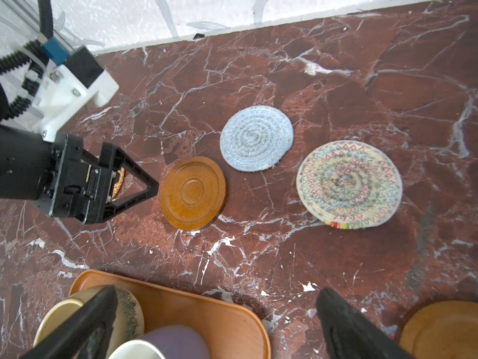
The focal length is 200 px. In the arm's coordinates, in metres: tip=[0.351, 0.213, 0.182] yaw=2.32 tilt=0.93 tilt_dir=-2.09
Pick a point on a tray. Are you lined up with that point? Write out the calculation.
Tray: pixel (232, 331)
Where the gripper would land if lowered vertically: (264, 281)
Gap right in the picture ≈ -0.041 m
Gap up in the picture ≈ -0.048 m
Picture right, in the arm's axes = (cos(yaw), sin(yaw)) = (cos(2.32), sin(2.32)) = (-0.681, 0.732)
Picture up, in the arm's axes = (-sin(yaw), cos(yaw)) = (-0.732, -0.681)
Move = gap right · picture right + gap up · picture up = -0.041 · (-0.681, 0.732) + (-0.048) · (-0.732, -0.681) = (0.063, 0.003) m
Goal = tip + move = (0.351, 0.213) + (0.063, 0.003) = (0.414, 0.216) m
Length of the move = √(0.063² + 0.003²) = 0.063 m
Lined up (within 0.02 m)? 0.063 ≥ 0.02, so no
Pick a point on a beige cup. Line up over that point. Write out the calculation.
Beige cup: pixel (128, 323)
Where the gripper would land if lowered vertically: (264, 281)
Gap right in the picture ≈ -0.146 m
Gap up in the picture ≈ -0.038 m
Picture right, in the arm's axes = (cos(yaw), sin(yaw)) = (cos(2.32), sin(2.32)) = (-0.681, 0.732)
Picture up, in the arm's axes = (-sin(yaw), cos(yaw)) = (-0.732, -0.681)
Move = gap right · picture right + gap up · picture up = -0.146 · (-0.681, 0.732) + (-0.038) · (-0.732, -0.681) = (0.127, -0.081) m
Goal = tip + move = (0.351, 0.213) + (0.127, -0.081) = (0.478, 0.132) m
Length of the move = √(0.127² + (-0.081)²) = 0.151 m
Lined up already (within 0.02 m)? 0.151 ≥ 0.02, so no
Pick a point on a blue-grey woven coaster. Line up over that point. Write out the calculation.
Blue-grey woven coaster: pixel (256, 140)
Where the gripper would land if lowered vertically: (264, 281)
Gap right in the picture ≈ 0.008 m (as if seen from straight overhead; perspective puts the point's pixel left of the landing spot)
Gap up in the picture ≈ 0.180 m
Picture right, in the arm's axes = (cos(yaw), sin(yaw)) = (cos(2.32), sin(2.32)) = (-0.681, 0.732)
Picture up, in the arm's axes = (-sin(yaw), cos(yaw)) = (-0.732, -0.681)
Move = gap right · picture right + gap up · picture up = 0.008 · (-0.681, 0.732) + 0.180 · (-0.732, -0.681) = (-0.137, -0.117) m
Goal = tip + move = (0.351, 0.213) + (-0.137, -0.117) = (0.214, 0.096) m
Length of the move = √((-0.137)² + (-0.117)²) = 0.180 m
Lined up already (within 0.02 m)? 0.180 ≥ 0.02, so no
